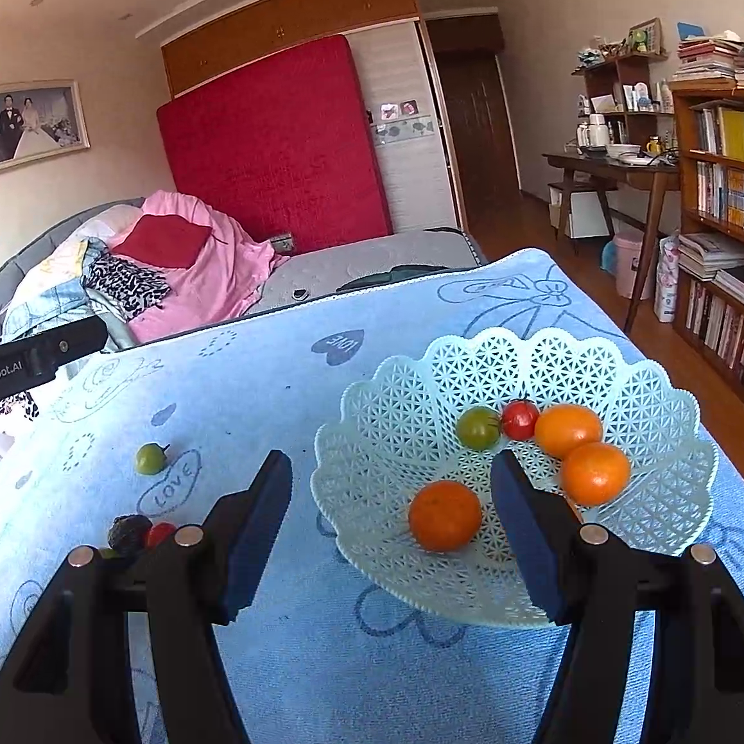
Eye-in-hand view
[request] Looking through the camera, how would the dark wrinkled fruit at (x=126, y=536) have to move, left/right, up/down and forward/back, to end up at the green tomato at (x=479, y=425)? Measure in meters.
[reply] right by 0.244 metres, up by 0.083 metres, forward by 0.029 metres
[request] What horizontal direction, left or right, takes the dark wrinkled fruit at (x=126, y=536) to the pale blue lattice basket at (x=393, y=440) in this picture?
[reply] right
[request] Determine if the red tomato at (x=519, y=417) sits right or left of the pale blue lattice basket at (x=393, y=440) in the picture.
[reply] right
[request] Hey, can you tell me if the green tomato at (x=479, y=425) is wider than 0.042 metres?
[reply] no
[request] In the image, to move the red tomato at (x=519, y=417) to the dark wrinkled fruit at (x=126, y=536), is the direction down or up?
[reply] down
